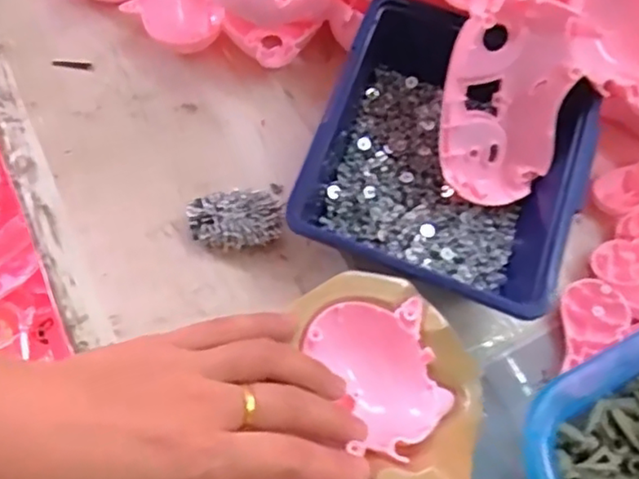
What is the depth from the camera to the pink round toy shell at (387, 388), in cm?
31.4
